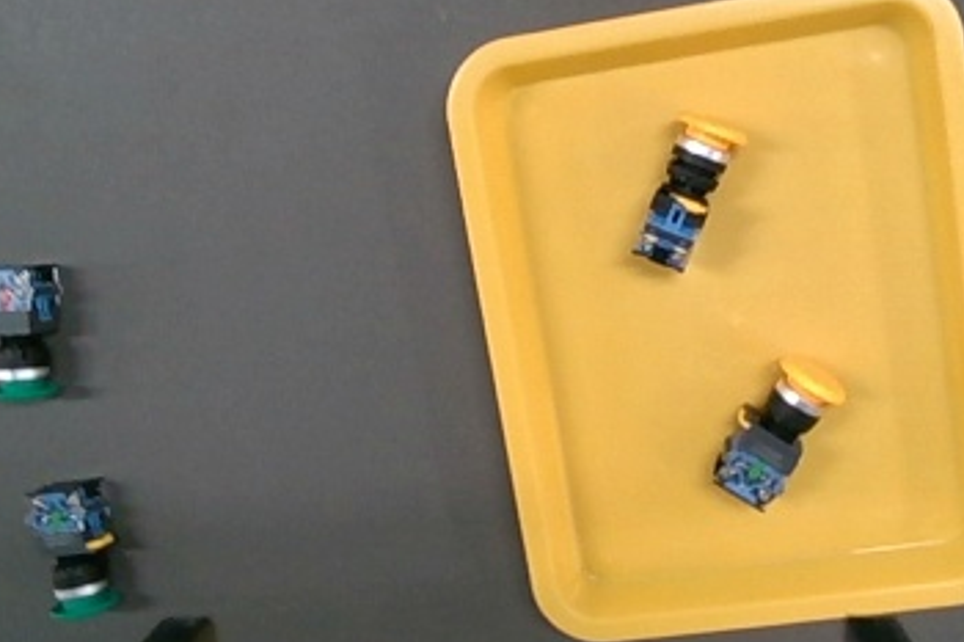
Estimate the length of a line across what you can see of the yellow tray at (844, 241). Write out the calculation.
True size ≈ 32.7 cm
Edges: (697, 7), (779, 622)
Apparent size = √((779 - 697)² + (622 - 7)²) = 620 px
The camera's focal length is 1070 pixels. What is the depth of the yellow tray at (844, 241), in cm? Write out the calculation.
Depth = focal length × true size / apparent size = 1070 × 32.7 / 620 = 56.4 cm
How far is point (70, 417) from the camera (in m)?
0.636
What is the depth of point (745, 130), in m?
0.571
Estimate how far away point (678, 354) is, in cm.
59.2
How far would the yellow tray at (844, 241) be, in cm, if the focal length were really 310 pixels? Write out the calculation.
Depth = focal length × true size / apparent size = 310 × 32.7 / 620 = 16.4 cm
